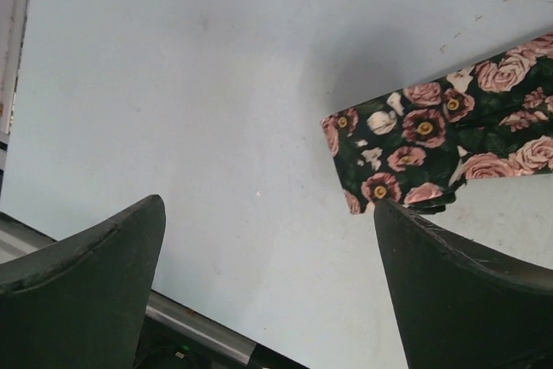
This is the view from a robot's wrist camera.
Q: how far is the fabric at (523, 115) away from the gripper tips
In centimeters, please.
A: 18.5 cm.
